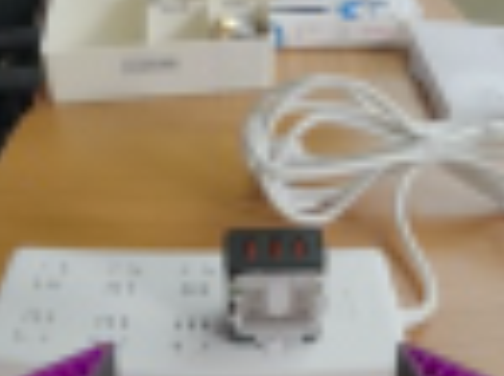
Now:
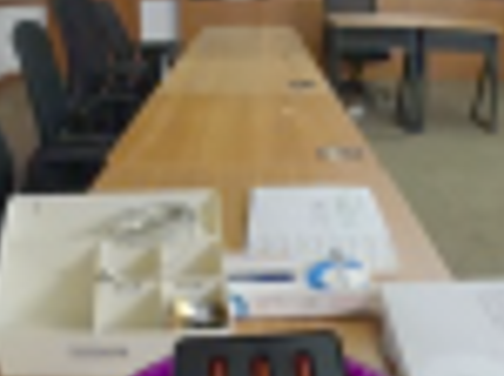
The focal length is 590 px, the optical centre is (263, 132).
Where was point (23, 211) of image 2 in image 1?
out of view
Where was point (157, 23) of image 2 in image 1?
out of view
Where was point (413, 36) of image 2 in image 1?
out of view
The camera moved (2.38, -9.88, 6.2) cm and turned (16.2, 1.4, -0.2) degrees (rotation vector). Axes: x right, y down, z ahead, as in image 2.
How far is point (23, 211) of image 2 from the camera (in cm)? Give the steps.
Same point in image 1: out of view, so can't triangulate
Depth by eye ≈ 56.1 cm
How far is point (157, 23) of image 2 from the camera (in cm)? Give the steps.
Same point in image 1: out of view, so can't triangulate
Depth by eye ≈ 559.1 cm
